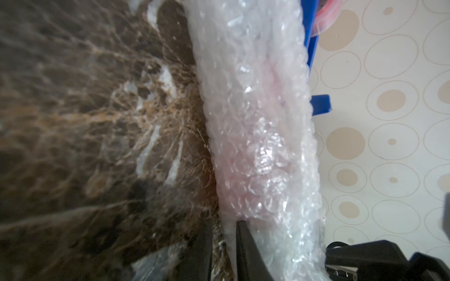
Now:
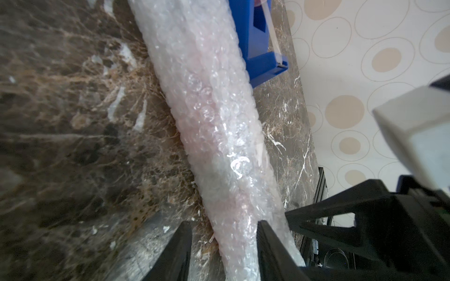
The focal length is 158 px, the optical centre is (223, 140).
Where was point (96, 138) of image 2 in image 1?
[118, 206]
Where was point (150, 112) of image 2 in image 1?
[185, 157]
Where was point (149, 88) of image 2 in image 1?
[186, 124]
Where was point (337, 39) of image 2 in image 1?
[346, 72]
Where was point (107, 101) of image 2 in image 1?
[138, 148]
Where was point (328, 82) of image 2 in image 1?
[332, 112]
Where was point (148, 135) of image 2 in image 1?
[180, 190]
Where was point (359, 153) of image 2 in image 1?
[356, 186]
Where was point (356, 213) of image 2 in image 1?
moved
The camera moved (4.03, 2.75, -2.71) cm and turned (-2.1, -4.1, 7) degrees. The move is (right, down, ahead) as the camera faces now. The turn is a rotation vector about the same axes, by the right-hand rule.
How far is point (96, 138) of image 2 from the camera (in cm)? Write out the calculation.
In image 1: (118, 206)
Lens distortion: small
With the camera's turn undone = (118, 206) rotated by (2.1, 4.1, -7) degrees = (143, 208)
Disparity in y = 208 − 138 = 70 px
Pixels from centre = 208 − 140 = 68 px
Depth = (focal length × move down − pixels from centre × move ahead) / disparity = (158 × 2.75 − 68 × (-2.71)) / 70 = (434.5 − (-184.28)) / 70 = 618.78 / 70 = 8.8 cm
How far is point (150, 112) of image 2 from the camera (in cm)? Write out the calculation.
In image 1: (185, 157)
Lens distortion: small
With the camera's turn undone = (185, 157) rotated by (2.1, 4.1, -7) degrees = (199, 155)
Disparity in x = 199 − 150 = 49 px
Pixels from centre = 199 − 223 = -24 px
Depth = (focal length × move right − pixels from centre × move ahead) / disparity = (158 × 4.03 − (-24) × (-2.71)) / 49 = (636.74 − 65.04) / 49 = 571.7 / 49 = 11.7 cm
